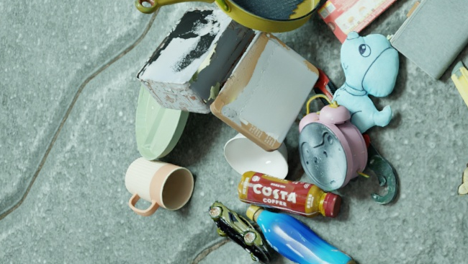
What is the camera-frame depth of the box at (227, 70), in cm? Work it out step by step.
Edges: (159, 44), (300, 111)
Physical size across the view ≈ 25.9 cm
Size in pixels = sqrt((300 - 159)^2 + (111 - 44)^2) = 156 px
Focal length ≈ 660 px
Distance from the camera = focal length * physical size / size in pixels = 660 * 25.9 / 156 = 109.6 cm
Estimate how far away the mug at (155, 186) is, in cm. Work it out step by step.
Edges: (124, 183), (194, 183)
Physical size across the view ≈ 13.3 cm
Size in pixels = 194 - 124 = 70 px
Distance from the camera = focal length * physical size / size in pixels = 660 * 13.3 / 70 = 125.4 cm
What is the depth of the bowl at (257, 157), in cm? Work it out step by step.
Edges: (223, 150), (288, 165)
Physical size across the view ≈ 11.7 cm
Size in pixels = sqrt((288 - 223)^2 + (165 - 150)^2) = 67 px
Distance from the camera = focal length * physical size / size in pixels = 660 * 11.7 / 67 = 115.3 cm
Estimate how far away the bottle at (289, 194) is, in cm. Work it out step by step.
Edges: (238, 184), (341, 206)
Physical size across the view ≈ 17.9 cm
Size in pixels = sqrt((341 - 238)^2 + (206 - 184)^2) = 105 px
Distance from the camera = focal length * physical size / size in pixels = 660 * 17.9 / 105 = 112.5 cm
